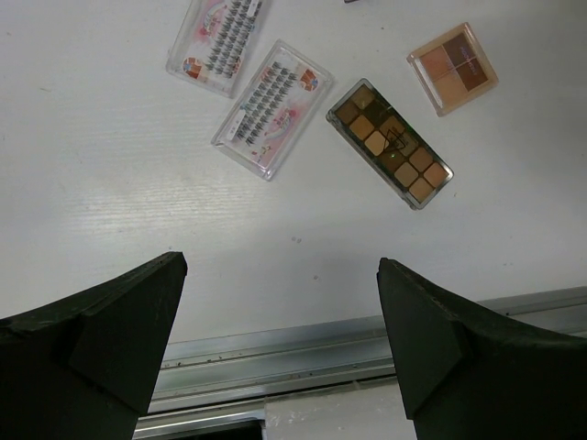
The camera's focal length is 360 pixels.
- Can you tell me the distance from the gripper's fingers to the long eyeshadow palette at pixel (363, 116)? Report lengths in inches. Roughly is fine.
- 9 in.
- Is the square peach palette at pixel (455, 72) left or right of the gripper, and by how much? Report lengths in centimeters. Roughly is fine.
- 16 cm to the right.
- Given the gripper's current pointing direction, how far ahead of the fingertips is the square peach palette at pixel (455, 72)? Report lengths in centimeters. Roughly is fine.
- 26 cm.
